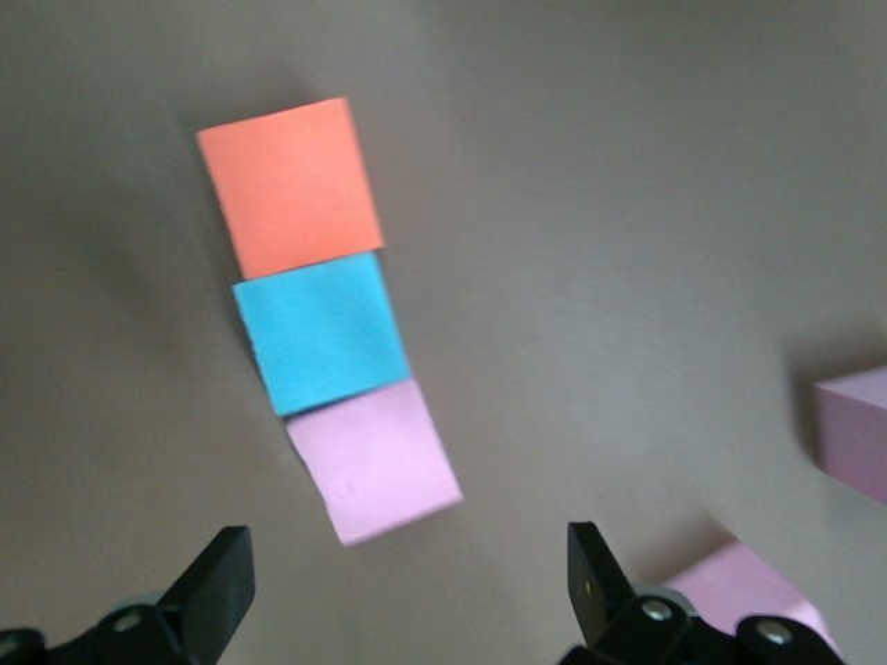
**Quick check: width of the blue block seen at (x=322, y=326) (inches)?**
2.4 inches wide.

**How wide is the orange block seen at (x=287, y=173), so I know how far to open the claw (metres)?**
About 0.059 metres, judging by the image.

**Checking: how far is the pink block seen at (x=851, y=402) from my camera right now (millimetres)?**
I'd estimate 297 millimetres.

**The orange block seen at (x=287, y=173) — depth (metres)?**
0.216 metres.

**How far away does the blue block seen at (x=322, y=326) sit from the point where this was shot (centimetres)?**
Depth: 22.7 centimetres.

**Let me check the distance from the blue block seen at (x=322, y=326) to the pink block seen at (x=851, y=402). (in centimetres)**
I get 29.0 centimetres.

